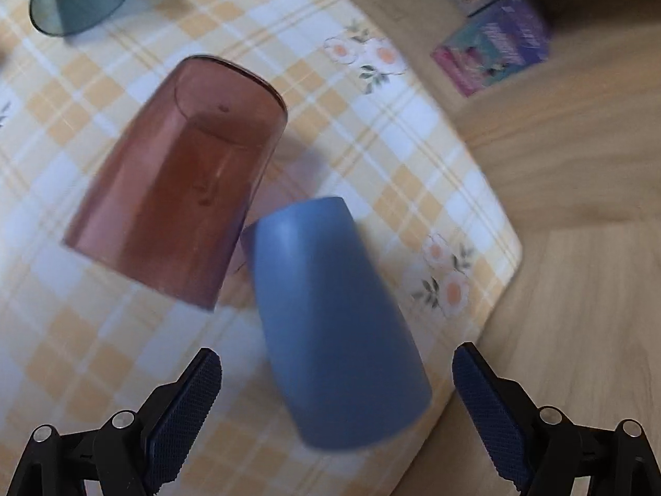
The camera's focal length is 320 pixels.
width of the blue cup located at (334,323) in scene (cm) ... 6.1
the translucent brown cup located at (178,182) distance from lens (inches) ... 3.7
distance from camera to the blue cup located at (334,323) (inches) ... 4.9
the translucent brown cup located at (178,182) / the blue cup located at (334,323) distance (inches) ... 3.0
